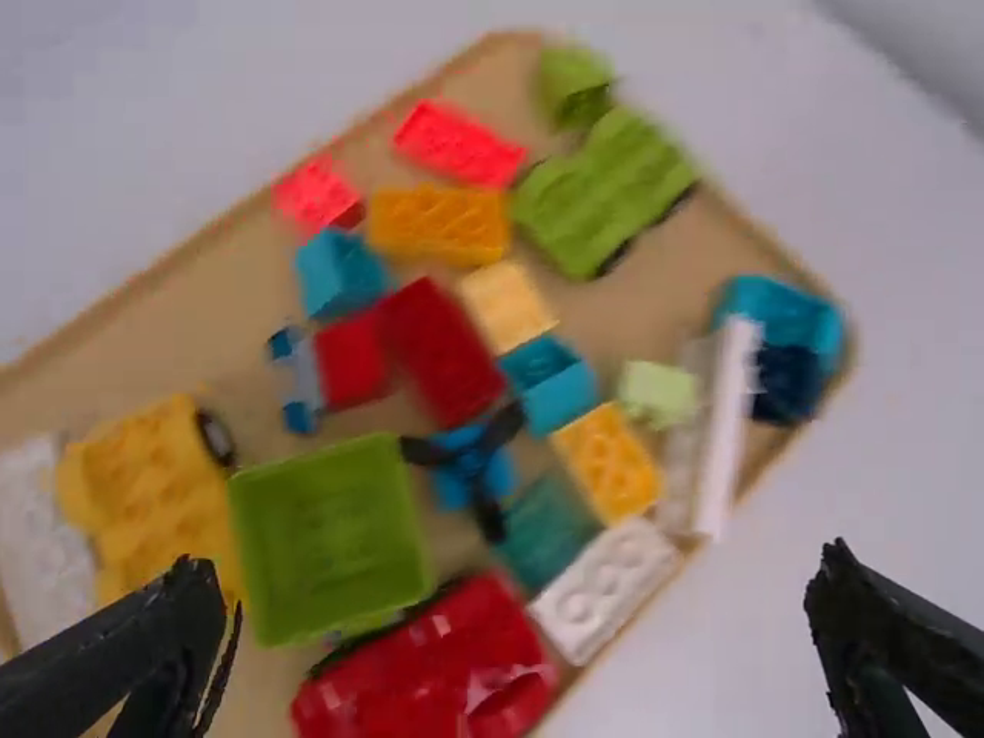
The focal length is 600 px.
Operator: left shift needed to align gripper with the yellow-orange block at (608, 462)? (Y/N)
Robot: N
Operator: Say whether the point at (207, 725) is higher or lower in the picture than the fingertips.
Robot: lower
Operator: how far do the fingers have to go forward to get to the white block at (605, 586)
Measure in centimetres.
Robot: 12.1 centimetres
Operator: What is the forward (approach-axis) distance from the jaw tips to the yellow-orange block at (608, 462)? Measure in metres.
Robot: 0.150 metres
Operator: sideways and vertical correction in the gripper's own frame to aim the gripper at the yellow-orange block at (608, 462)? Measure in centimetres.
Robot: right 4.5 centimetres; down 7.8 centimetres
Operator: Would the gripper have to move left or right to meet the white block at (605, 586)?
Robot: right
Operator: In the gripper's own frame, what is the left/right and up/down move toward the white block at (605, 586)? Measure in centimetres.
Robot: right 4.2 centimetres; down 12.2 centimetres
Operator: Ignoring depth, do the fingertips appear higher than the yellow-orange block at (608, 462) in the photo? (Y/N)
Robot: N
